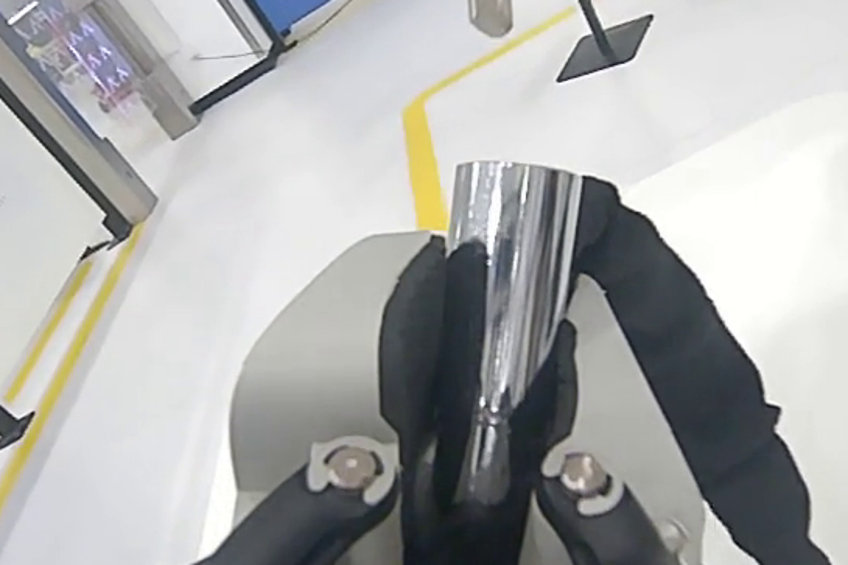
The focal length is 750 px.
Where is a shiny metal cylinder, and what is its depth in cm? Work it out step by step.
Pixel: (509, 243)
Endpoints: (485, 508), (520, 164)
Size in pixels = √((520 − 485)² + (508 − 164)²) = 346 px
Real size ≈ 5.0 cm
Distance from the camera = focal length × real size ÷ size in pixels = 750 × 5.0 ÷ 346 = 10.8 cm
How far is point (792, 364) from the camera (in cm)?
41.5
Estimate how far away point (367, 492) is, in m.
0.085
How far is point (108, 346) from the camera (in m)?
2.841
